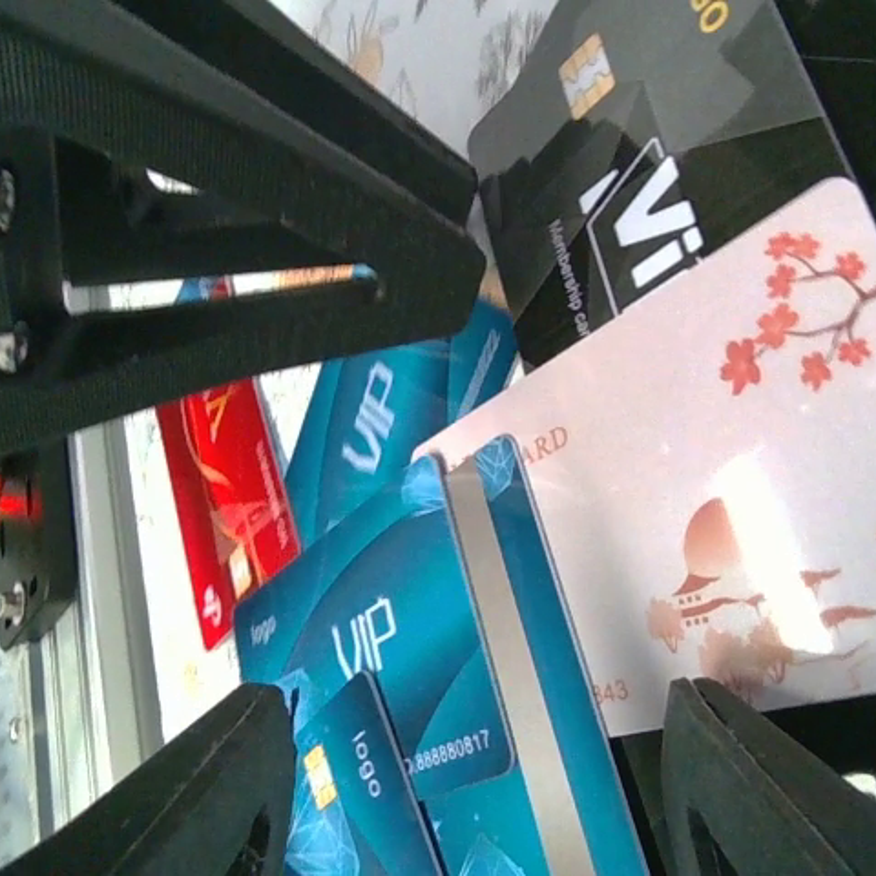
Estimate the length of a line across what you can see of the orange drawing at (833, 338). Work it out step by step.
Real size ≈ 1.3 cm
Edge pixels: (768, 312), (872, 354)
Size in pixels = sqrt((872 - 768)^2 + (354 - 312)^2) = 112 px
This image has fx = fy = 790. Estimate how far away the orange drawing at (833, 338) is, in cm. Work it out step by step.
Distance from the camera = focal length * real size / size in pixels = 790 * 1.3 / 112 = 9.2 cm
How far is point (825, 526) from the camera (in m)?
0.09
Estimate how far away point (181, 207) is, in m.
0.14
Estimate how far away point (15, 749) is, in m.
0.31
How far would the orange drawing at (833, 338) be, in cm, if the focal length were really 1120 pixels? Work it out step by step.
Distance from the camera = focal length * real size / size in pixels = 1120 * 1.3 / 112 = 13.0 cm
